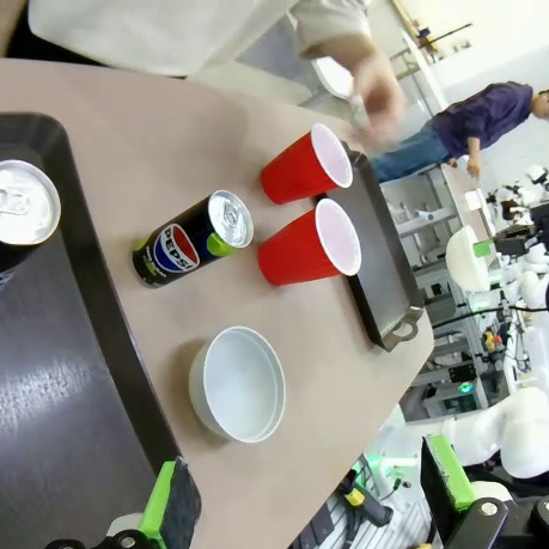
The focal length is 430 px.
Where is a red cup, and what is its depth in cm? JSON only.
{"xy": [313, 166], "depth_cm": 56.4}
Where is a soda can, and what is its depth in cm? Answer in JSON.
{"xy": [13, 215], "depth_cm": 19.1}
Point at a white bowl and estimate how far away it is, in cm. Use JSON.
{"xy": [237, 385], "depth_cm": 45.8}
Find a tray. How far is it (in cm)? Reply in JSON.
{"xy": [385, 292], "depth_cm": 87.4}
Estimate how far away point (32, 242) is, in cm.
19.8
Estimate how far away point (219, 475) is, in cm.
41.8
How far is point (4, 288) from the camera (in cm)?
28.8
